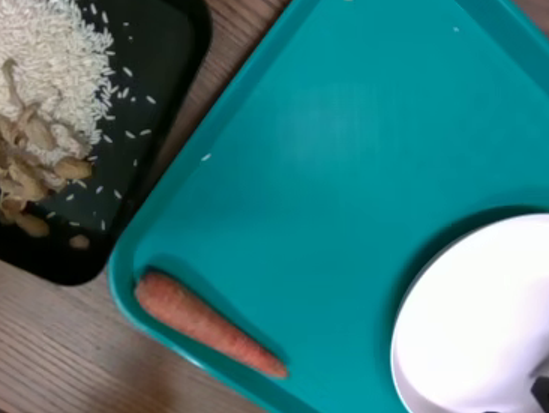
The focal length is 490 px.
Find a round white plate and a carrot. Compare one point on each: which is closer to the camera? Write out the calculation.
Round white plate: pixel (521, 311), depth ≈ 36.2 cm
Carrot: pixel (170, 302), depth ≈ 32.0 cm
Comparison: 32.0 < 36.2
Closer: carrot
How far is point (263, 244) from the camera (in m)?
0.336
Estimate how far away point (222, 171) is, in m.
0.318
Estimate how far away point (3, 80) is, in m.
0.286
